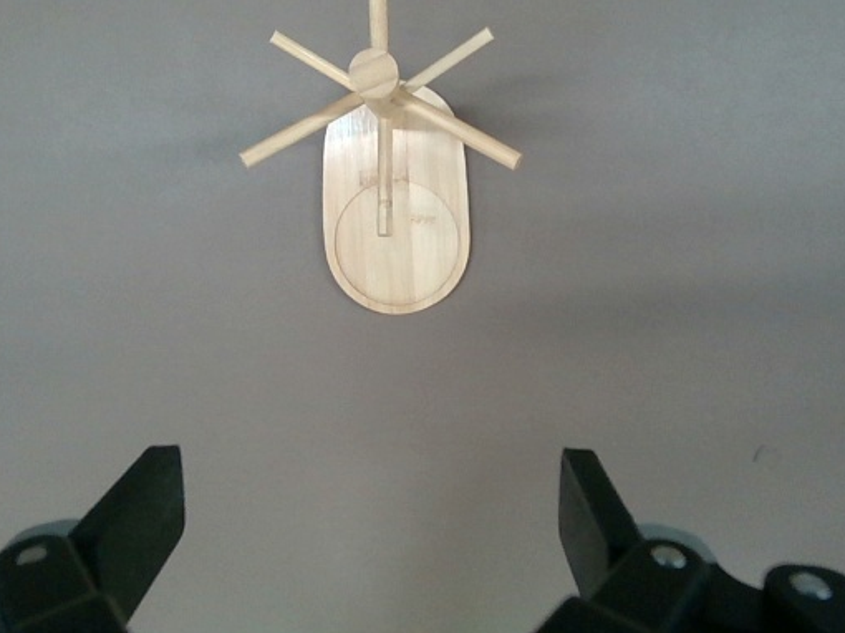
range to the rack at (x=388, y=212) from gripper tips ... 11.9 inches
